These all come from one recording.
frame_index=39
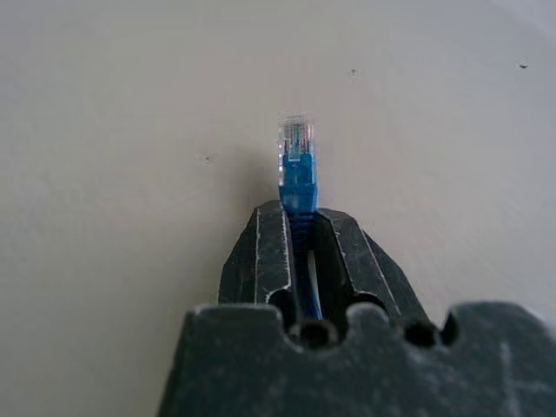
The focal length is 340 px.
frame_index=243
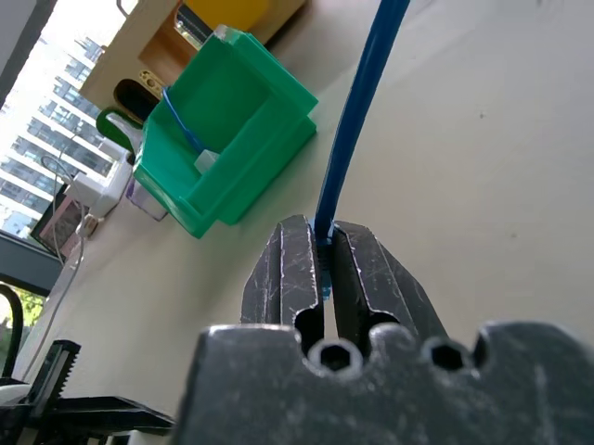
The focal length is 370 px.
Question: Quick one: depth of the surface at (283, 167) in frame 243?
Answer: ~11 inches.

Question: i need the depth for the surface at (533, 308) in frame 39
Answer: ~4 inches.

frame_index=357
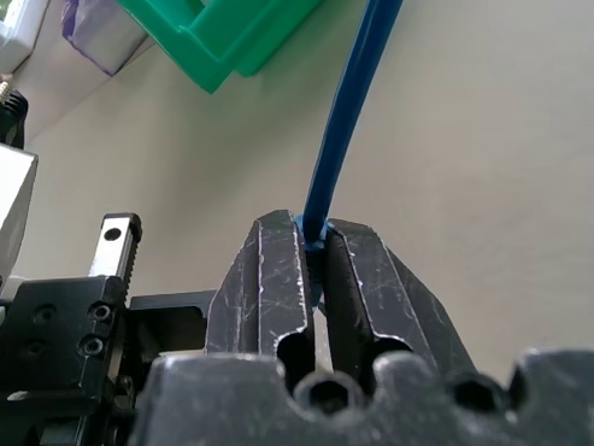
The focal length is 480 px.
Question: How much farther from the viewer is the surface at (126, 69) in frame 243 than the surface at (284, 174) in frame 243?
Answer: ~8 inches.

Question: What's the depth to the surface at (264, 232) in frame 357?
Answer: ~3 inches.

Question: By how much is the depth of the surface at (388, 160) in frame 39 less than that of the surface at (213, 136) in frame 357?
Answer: 5 inches.

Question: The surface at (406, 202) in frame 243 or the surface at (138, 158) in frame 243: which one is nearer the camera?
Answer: The surface at (406, 202) in frame 243.

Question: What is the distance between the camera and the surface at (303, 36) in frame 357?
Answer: ~9 inches.

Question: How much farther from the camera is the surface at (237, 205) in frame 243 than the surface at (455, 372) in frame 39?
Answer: 9 inches.

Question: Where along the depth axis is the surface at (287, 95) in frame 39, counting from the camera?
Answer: ~5 inches.

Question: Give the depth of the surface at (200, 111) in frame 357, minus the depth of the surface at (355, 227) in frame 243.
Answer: 7 inches.

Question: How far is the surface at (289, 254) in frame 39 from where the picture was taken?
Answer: ~3 inches.

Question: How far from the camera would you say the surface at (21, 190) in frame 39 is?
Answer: ~5 inches.

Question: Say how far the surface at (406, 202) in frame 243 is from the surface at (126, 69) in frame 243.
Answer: ~18 inches.

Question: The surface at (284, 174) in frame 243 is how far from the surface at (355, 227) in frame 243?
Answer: ~7 inches.

